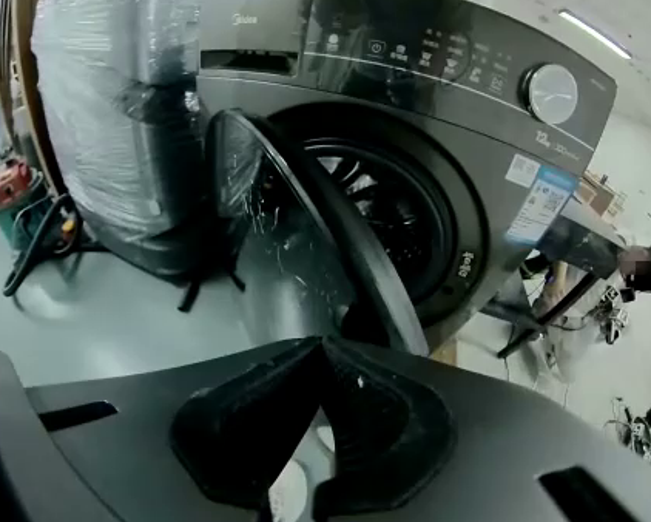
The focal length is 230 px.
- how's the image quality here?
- it's a bit soft and grainy, with a slightly greenish tint.
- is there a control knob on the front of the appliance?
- yes, there's a round silver knob near its top right.
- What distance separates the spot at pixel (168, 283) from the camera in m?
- 0.798 m
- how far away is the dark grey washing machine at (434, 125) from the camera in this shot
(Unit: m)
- 0.221 m
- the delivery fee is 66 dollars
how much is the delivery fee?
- 66 dollars
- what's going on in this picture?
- a wide-angle view over a dark gripper shows a grey front-loading washing machine with its round door open, next to something wrapped in clear plastic.
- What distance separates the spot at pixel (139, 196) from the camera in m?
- 0.542 m
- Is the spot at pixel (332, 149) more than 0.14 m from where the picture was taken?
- yep
